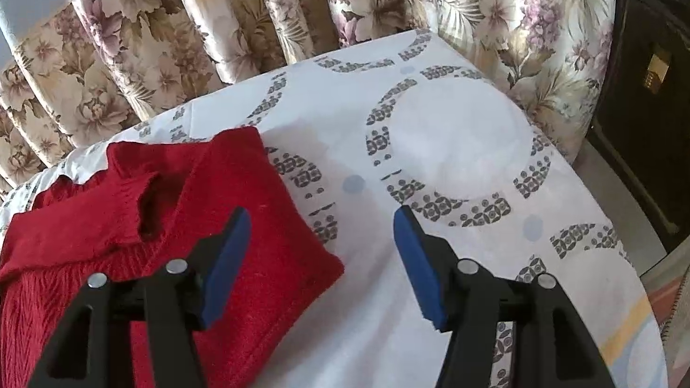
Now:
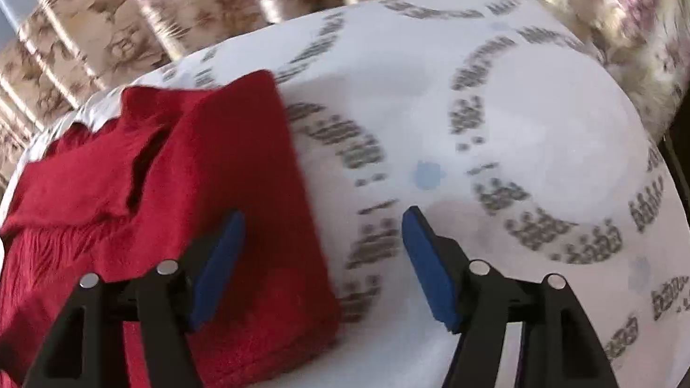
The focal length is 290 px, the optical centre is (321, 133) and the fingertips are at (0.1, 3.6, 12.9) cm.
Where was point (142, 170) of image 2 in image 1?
[147, 207]
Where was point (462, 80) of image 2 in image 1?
[374, 117]
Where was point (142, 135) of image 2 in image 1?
[138, 182]
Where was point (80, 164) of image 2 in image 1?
[77, 210]
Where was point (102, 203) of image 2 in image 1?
[109, 238]
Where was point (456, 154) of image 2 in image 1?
[372, 168]
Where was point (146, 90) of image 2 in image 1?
[131, 145]
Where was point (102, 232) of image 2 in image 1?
[113, 261]
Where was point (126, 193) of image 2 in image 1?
[136, 225]
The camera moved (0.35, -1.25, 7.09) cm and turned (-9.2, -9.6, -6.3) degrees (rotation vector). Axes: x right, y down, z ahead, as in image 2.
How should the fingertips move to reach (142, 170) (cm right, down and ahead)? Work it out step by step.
Match in image 1: (147, 207)
Lens distortion: too large to triangulate
Depth: about 16.3 cm
Right of the camera: about -11.7 cm
Down from the camera: about 2.4 cm
Offset = (right, down, depth) - fingertips = (-11.7, 2.4, 16.3) - (0.1, 3.6, 12.9) = (-11.8, -1.2, 3.4) cm
Between the fingers? no
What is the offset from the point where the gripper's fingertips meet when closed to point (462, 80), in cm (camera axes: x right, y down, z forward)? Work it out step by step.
Match in image 1: (374, 117)
Lens distortion: too large to triangulate
Depth: about 16.4 cm
Right of the camera: about 8.8 cm
Down from the camera: about -3.3 cm
Offset = (right, down, depth) - fingertips = (8.8, -3.3, 16.4) - (0.1, 3.6, 12.9) = (8.7, -6.9, 3.5) cm
Between the fingers? no
